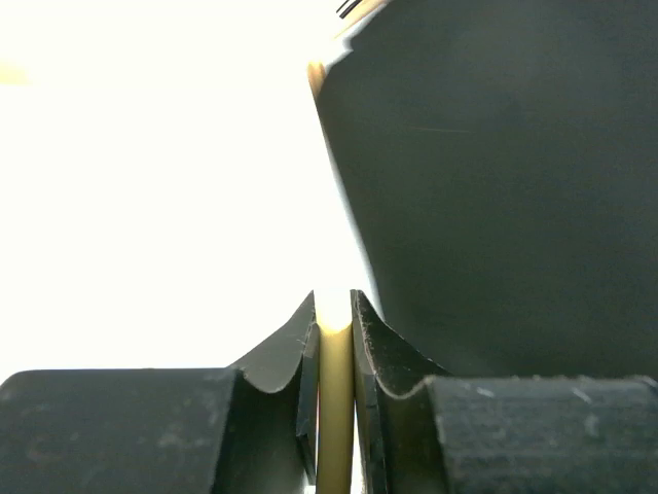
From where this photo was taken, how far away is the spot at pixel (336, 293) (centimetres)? about 11.0 cm
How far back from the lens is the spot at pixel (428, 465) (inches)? about 1.4 in
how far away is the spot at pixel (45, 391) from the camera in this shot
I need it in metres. about 0.033 m
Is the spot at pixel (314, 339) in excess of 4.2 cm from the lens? yes
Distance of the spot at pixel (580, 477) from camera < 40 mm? yes
